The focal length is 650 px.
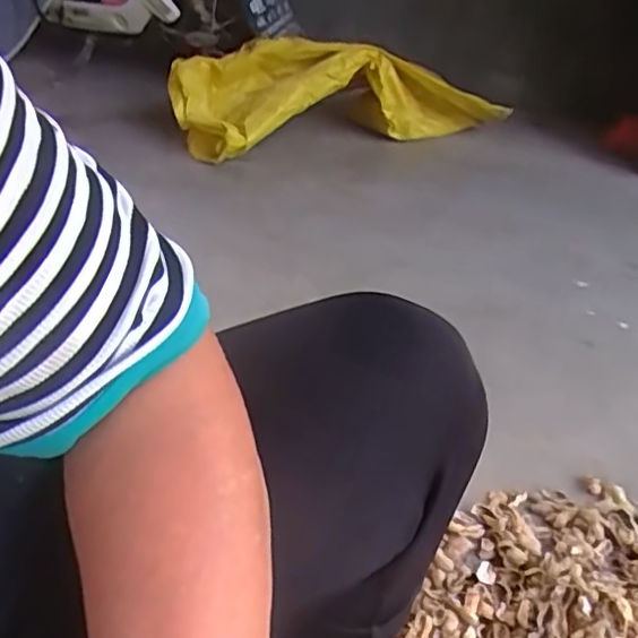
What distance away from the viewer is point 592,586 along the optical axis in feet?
2.100

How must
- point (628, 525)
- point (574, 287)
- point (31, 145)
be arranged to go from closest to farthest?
point (31, 145) → point (628, 525) → point (574, 287)

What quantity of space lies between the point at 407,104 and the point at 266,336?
4.976ft

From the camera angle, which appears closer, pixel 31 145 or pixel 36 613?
pixel 31 145

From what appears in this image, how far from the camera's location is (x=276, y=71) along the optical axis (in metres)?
1.704

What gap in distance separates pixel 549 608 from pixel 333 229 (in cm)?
89.7

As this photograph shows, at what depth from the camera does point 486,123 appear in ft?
5.503

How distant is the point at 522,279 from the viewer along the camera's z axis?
47.81 inches

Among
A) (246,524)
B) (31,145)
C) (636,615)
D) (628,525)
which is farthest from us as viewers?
(628,525)

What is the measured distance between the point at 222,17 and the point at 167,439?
6.568 feet

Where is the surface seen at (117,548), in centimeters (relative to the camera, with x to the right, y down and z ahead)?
(-7.3, 8.3, 23.8)

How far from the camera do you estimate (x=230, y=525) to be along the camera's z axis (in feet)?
0.786

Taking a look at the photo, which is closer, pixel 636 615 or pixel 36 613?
pixel 36 613

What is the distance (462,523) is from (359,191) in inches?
41.62

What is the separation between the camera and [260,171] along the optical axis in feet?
5.431

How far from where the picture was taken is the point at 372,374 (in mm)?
368

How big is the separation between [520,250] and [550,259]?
7.3 cm

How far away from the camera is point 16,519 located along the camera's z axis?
336mm

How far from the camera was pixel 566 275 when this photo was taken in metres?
1.169

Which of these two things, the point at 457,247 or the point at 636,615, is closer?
the point at 636,615

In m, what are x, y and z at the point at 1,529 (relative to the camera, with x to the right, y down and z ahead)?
(-0.162, 0.108, 0.335)

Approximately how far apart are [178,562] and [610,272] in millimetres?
1158

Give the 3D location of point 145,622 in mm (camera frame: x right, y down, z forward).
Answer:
(-57, 99, 214)
